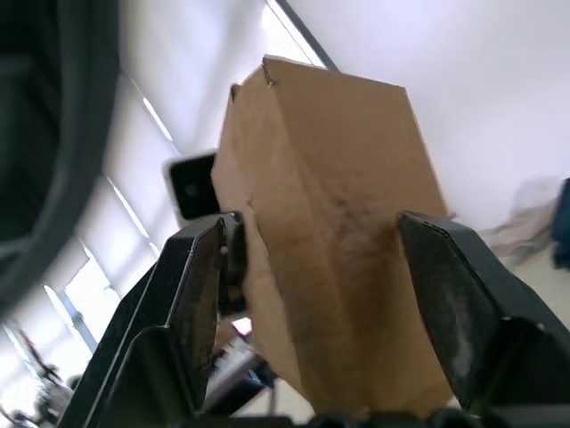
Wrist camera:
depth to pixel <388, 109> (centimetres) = 11.8
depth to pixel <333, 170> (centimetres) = 9.8
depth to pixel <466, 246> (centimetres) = 7.3
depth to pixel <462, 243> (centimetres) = 7.3
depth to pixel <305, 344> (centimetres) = 9.5
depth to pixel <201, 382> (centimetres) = 7.4
